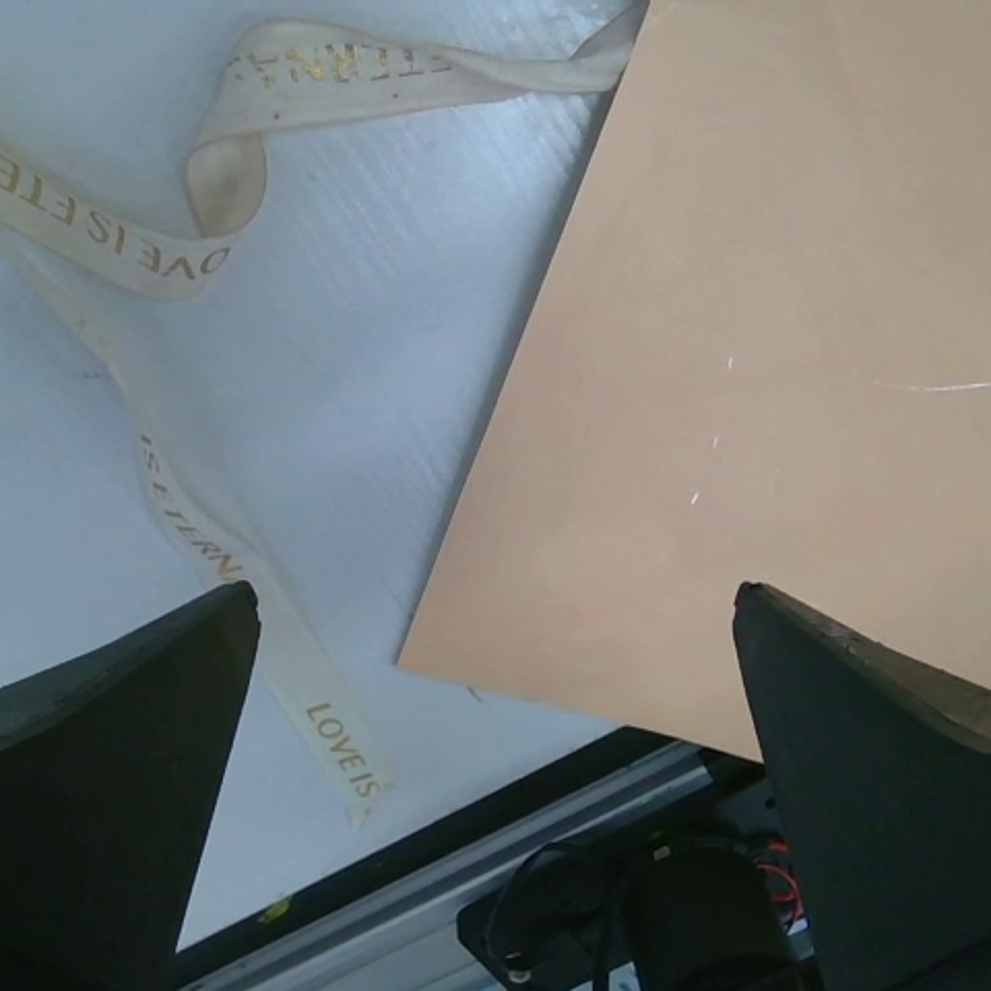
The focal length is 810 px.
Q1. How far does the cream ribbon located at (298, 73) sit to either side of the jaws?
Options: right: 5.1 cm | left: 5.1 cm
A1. left: 5.1 cm

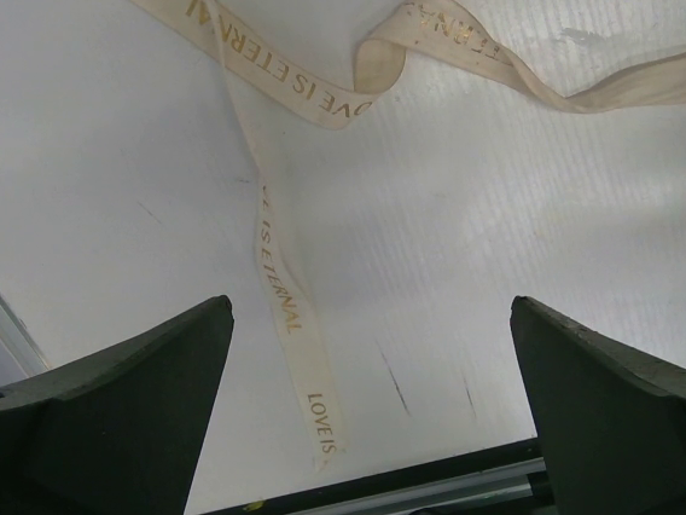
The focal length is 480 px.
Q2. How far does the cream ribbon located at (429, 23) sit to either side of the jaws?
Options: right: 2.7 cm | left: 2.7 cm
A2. right: 2.7 cm

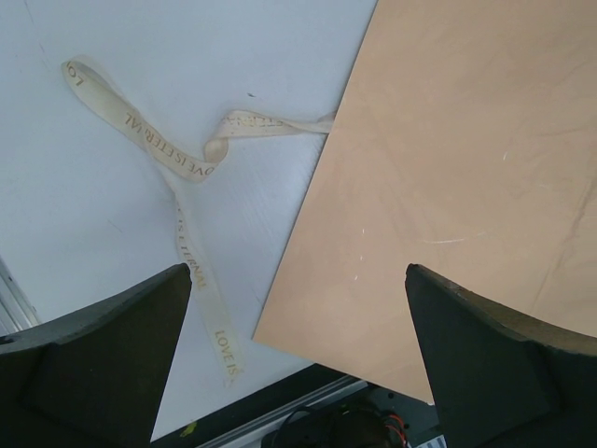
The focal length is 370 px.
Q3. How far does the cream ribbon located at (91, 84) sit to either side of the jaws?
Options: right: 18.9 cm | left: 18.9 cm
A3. left: 18.9 cm

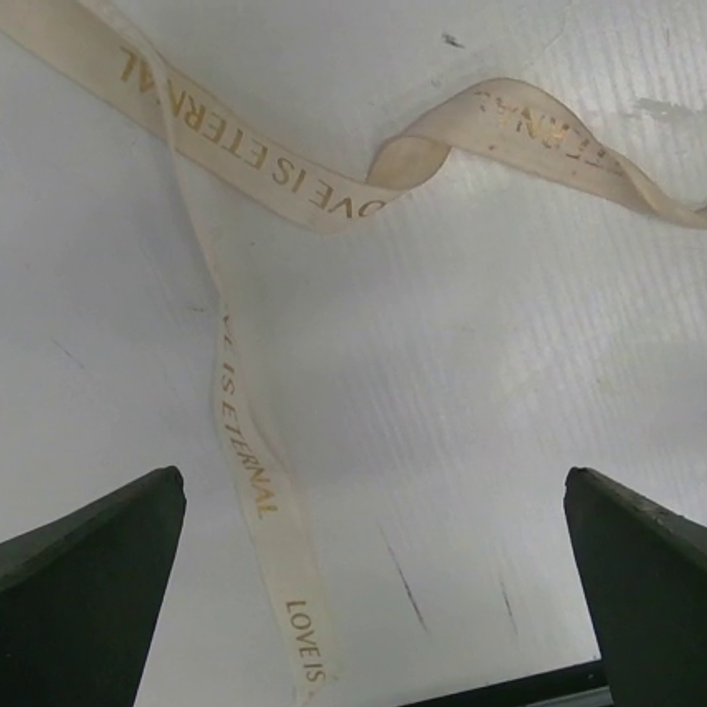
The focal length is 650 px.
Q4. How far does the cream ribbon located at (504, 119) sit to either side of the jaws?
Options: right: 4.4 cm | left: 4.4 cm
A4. right: 4.4 cm

